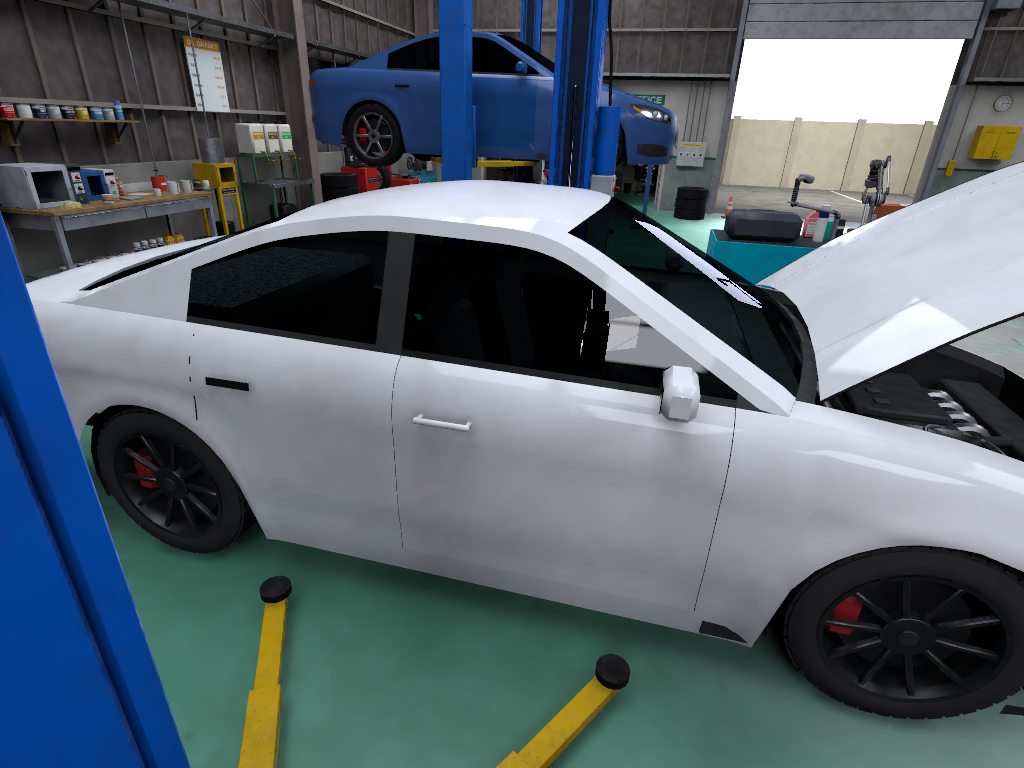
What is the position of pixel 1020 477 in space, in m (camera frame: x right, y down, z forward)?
(1.326, 0.244, 1.446)

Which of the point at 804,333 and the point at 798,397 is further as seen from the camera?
the point at 804,333

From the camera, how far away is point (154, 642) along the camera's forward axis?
1.935 m

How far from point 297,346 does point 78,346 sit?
87.3cm

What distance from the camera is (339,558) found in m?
2.336

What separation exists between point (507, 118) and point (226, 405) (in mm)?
5111

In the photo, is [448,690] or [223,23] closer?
[448,690]

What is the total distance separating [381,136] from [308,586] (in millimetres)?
5663

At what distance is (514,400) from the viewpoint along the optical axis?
1.666 m

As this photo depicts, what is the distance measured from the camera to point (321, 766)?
1581 millimetres

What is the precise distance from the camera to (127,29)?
243.89 inches

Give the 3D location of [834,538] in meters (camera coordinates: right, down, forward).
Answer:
(0.894, 0.428, 1.537)

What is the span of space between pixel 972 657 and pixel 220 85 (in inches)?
361.44

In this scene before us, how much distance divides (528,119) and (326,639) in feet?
18.125

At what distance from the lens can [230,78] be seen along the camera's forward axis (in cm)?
771.6

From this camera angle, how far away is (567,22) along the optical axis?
310.2 centimetres

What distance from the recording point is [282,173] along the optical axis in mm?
8749

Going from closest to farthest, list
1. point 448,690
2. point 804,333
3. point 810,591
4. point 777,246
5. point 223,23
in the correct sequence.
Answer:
point 810,591, point 448,690, point 804,333, point 777,246, point 223,23

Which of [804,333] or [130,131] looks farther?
[130,131]

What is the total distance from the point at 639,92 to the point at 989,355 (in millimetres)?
9779

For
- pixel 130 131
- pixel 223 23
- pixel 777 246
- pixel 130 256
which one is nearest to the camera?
pixel 130 256

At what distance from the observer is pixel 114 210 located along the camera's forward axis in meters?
5.452

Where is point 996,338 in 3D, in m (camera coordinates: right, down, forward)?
(4.600, -0.432, 5.267)
